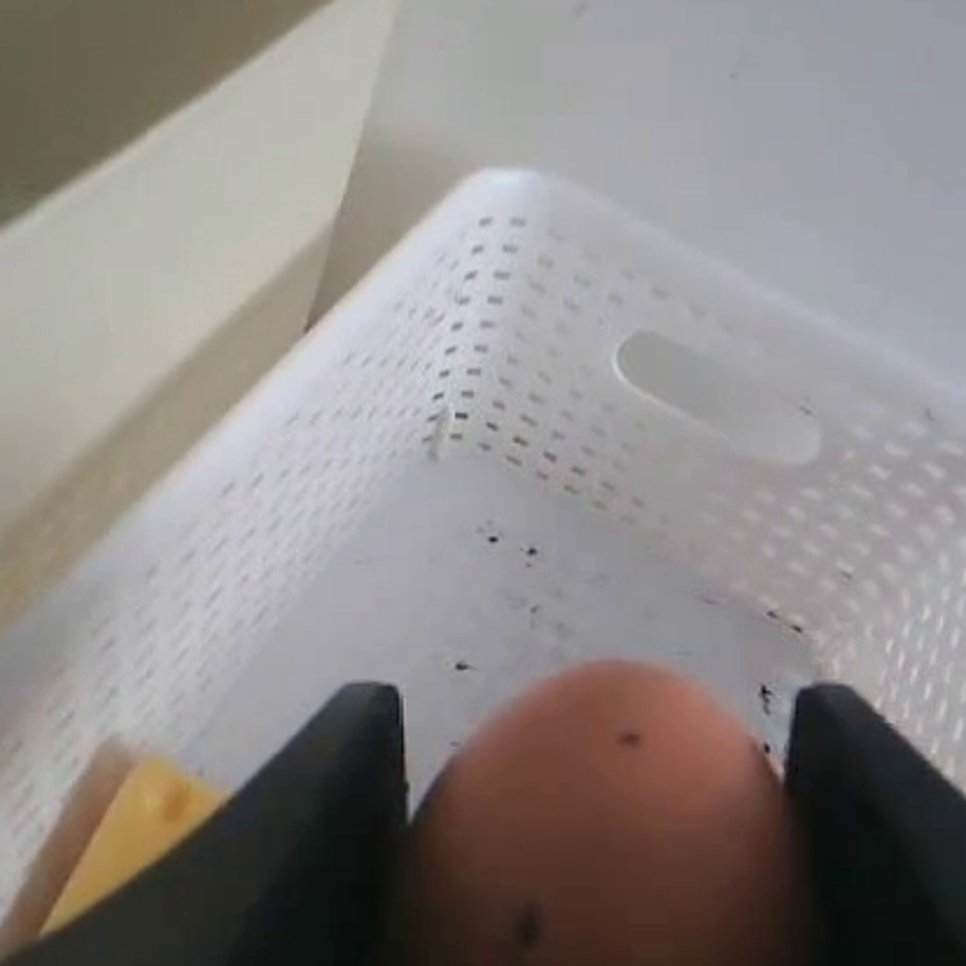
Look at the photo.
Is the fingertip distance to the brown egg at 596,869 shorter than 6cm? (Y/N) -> Y
